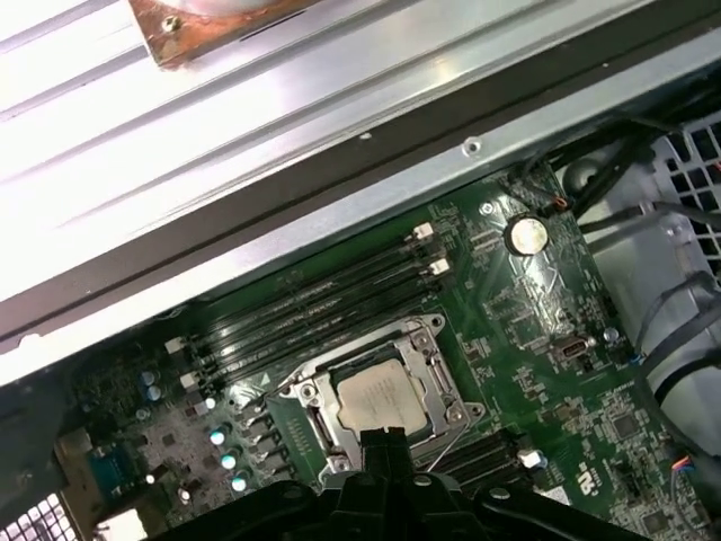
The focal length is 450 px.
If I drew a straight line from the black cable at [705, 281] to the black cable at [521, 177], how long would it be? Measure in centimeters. ~12.9 cm
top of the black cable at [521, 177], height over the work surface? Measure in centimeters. ~5.1 cm
